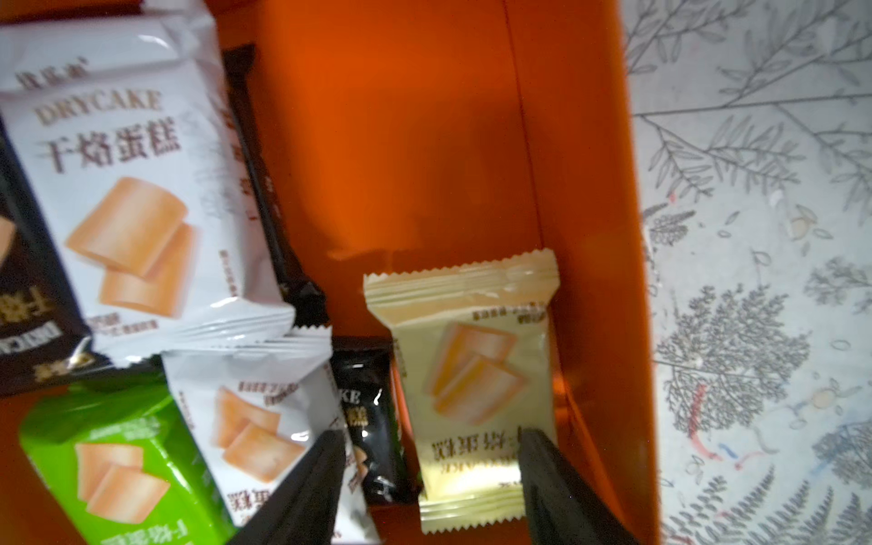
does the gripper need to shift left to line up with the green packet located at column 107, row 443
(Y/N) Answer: Y.
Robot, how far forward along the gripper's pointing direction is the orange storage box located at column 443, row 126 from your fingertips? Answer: Roughly 4.6 cm.
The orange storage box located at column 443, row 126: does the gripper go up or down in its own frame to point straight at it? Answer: Up.
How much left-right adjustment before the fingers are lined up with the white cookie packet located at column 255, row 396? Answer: Left 4.9 cm.
